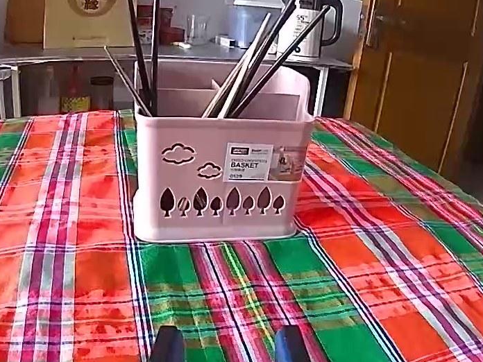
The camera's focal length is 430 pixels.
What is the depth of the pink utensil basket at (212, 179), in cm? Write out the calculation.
Actual span ≈ 13.9 cm
Edges: (137, 151), (305, 156)
Span in pixels = √((305 - 137)² + (156 - 151)²) = 168 px
Distance = focal length · actual span / span in pixels = 430 · 13.9 / 168 = 35.6 cm
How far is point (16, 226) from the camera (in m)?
0.348
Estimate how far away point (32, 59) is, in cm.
106.5
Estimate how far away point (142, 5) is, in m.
1.461
